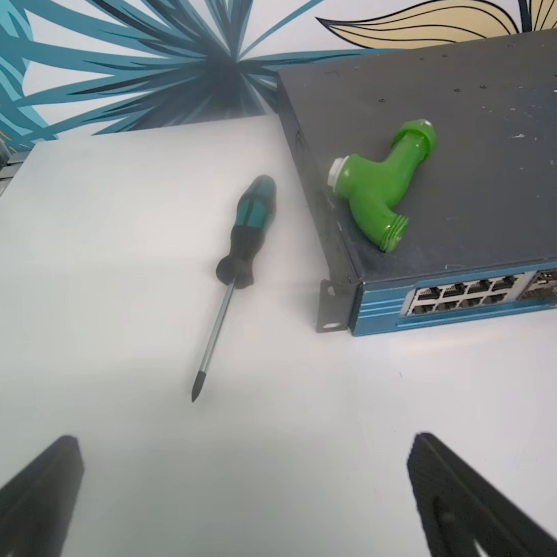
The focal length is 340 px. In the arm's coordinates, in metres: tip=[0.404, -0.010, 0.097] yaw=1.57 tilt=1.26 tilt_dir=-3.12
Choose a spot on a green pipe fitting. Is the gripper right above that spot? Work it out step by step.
Green pipe fitting: pixel (367, 183)
Spot straight below the gripper: (256, 512)
Error right in the picture ≈ 0.071 m
Error up in the picture ≈ 0.134 m
Picture right, in the arm's axes = (cos(yaw), sin(yaw)) = (cos(1.57), sin(1.57)) = (0.001, 1.000)
Picture up, in the arm's axes = (-sin(yaw), cos(yaw)) = (-1.000, 0.001)
Move = error right * picture right + error up * picture up = 0.071 * (0.001, 1.000) + 0.134 * (-1.000, 0.001) = (-0.134, 0.071) m
Target = tip + move = (0.404, -0.010) + (-0.134, 0.071) = (0.270, 0.061) m
Distance to move = sqrt((-0.134)^2 + 0.071^2) = 0.152 m
Lined up (within 0.02 m)? 0.152 >= 0.02, so no
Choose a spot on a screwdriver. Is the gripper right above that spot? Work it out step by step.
Screwdriver: pixel (256, 204)
Spot straight below the gripper: (256, 512)
Error right in the picture ≈ 0.006 m
Error up in the picture ≈ 0.170 m
Picture right, in the arm's axes = (cos(yaw), sin(yaw)) = (cos(1.57), sin(1.57)) = (0.001, 1.000)
Picture up, in the arm's axes = (-sin(yaw), cos(yaw)) = (-1.000, 0.001)
Move = error right * picture right + error up * picture up = 0.006 * (0.001, 1.000) + 0.170 * (-1.000, 0.001) = (-0.170, 0.006) m
Target = tip + move = (0.404, -0.010) + (-0.170, 0.006) = (0.234, -0.004) m
Distance to move = sqrt((-0.170)^2 + 0.006^2) = 0.170 m
Lined up (within 0.02 m)? 0.170 >= 0.02, so no
